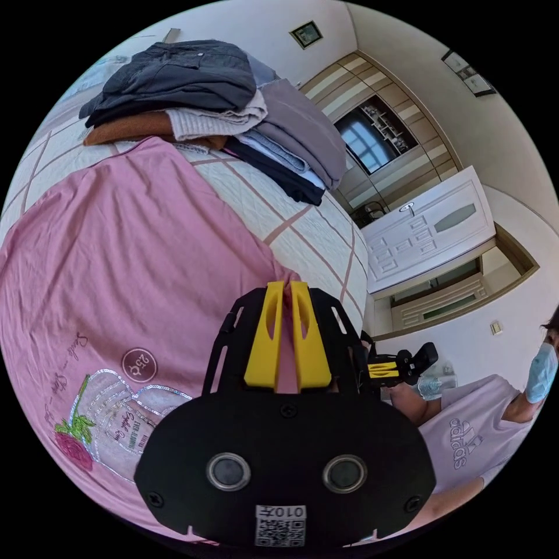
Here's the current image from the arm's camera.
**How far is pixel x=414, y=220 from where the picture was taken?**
151.0 cm.

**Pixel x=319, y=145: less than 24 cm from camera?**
No.

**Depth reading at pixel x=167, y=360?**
11.6 cm.

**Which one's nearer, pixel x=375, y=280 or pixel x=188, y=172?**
Pixel x=188, y=172.

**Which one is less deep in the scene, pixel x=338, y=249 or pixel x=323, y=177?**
Pixel x=323, y=177.

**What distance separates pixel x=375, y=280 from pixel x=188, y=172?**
263.4 cm.

